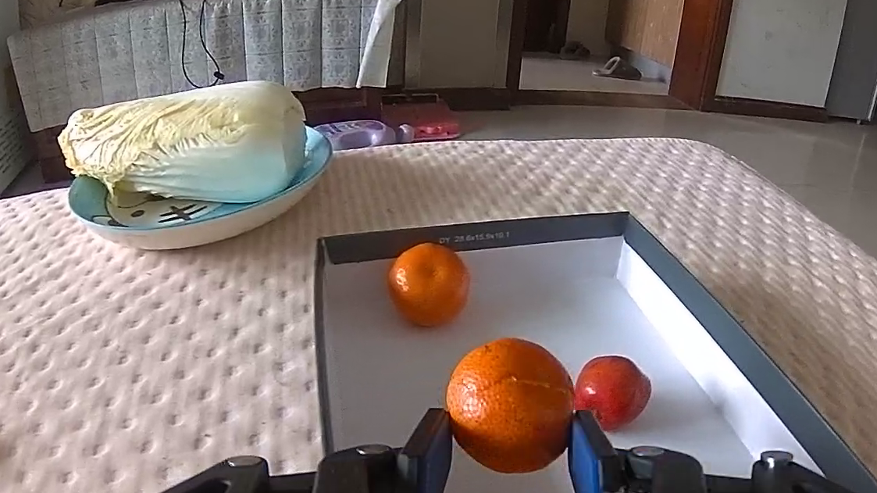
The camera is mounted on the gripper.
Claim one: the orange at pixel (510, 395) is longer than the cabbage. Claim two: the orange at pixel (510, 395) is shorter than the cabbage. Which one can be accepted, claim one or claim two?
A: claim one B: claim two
B
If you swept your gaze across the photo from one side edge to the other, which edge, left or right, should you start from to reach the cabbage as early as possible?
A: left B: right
A
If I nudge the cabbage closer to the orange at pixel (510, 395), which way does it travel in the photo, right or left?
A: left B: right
B
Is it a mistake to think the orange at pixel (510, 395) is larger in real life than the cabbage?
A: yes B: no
A
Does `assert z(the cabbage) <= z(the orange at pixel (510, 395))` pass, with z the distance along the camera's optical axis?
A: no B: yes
A
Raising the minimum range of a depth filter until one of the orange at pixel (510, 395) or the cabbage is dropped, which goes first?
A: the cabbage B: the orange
B
